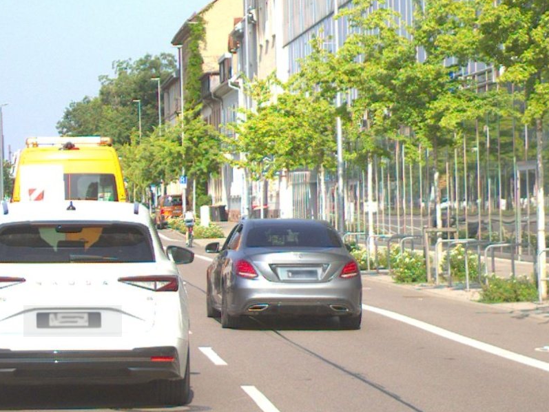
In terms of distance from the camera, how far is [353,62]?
192 ft

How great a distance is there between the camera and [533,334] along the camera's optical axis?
1245 inches

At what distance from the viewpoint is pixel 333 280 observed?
96.4 feet

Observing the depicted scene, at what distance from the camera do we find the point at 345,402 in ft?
66.5

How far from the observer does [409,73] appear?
159ft

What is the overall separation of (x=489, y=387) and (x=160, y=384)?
6.03 m

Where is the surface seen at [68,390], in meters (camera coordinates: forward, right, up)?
(17.02, -1.49, -1.33)

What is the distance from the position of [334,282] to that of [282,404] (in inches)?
370

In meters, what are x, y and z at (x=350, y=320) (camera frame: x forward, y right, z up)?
(29.05, 0.94, -1.40)

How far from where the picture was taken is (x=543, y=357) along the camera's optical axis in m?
27.1

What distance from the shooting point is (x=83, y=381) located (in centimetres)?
1701

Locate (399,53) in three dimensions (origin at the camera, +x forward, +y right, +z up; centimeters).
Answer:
(5894, 311, 378)

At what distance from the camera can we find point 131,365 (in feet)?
55.8

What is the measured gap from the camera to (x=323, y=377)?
23.3 m

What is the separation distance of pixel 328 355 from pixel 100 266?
34.1 ft

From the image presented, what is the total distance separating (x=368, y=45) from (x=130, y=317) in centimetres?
4195
